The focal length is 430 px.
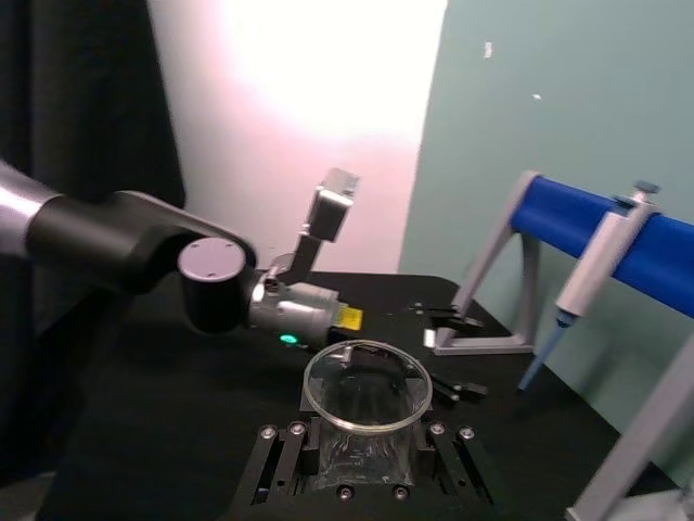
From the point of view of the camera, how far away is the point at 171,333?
0.57m

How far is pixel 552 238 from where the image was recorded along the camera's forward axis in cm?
48.7

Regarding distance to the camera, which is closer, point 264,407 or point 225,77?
point 264,407

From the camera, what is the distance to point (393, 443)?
0.480 feet

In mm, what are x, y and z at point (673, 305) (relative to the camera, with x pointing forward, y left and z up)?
(353, -275, -37)

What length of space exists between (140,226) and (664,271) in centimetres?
46.8

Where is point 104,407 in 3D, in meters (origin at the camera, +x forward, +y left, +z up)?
(0.435, 0.246, -0.151)

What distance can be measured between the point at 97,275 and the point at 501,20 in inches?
30.53

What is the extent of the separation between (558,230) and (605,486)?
258mm

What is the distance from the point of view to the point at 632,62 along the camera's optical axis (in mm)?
516

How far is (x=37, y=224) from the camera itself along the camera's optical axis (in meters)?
0.37

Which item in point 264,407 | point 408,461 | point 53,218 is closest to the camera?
point 408,461

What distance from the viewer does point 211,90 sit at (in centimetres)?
94.4

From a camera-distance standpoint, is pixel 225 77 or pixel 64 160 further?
pixel 225 77

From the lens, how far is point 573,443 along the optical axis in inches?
18.90

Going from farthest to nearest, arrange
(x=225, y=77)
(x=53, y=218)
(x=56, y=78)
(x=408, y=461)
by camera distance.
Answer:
(x=225, y=77), (x=56, y=78), (x=53, y=218), (x=408, y=461)

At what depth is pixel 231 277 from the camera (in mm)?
379

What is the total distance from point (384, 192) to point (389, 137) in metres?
0.14

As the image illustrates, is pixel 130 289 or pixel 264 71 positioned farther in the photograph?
pixel 264 71

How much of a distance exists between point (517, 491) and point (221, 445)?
28.8 centimetres

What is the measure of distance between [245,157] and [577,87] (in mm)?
704

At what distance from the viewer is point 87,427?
409 mm

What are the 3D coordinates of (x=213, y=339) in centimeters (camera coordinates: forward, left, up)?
(57.2, 17.6, -10.5)
